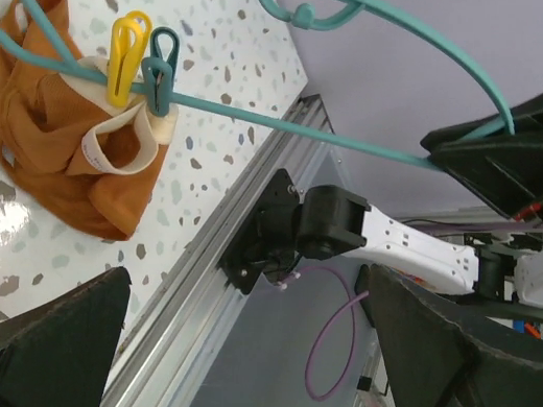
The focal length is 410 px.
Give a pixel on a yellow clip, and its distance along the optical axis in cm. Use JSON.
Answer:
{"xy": [127, 48], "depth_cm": 22.7}

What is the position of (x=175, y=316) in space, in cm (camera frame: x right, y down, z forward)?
(-10.7, 12.7, 45.4)

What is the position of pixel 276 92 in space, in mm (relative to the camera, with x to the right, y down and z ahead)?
(8, -177, 647)

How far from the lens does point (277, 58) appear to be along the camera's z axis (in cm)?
65.4

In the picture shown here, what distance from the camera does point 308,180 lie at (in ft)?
2.328

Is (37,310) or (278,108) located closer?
(37,310)

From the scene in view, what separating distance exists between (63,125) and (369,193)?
0.675 meters

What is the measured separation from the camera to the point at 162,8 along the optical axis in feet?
1.502

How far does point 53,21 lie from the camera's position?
12.46 inches

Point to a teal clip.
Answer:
(161,64)

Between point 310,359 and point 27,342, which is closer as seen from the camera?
point 27,342

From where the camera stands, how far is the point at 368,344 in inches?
35.30

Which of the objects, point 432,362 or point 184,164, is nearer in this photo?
point 432,362

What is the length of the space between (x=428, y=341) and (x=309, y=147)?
2.103 feet

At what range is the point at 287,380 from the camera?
24.84 inches

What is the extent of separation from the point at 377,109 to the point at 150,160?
539 mm

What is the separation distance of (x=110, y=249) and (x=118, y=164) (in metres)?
0.132

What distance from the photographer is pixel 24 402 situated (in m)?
0.082

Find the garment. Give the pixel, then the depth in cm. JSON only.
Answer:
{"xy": [67, 173], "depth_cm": 31.6}

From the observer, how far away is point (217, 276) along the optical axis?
51.5cm
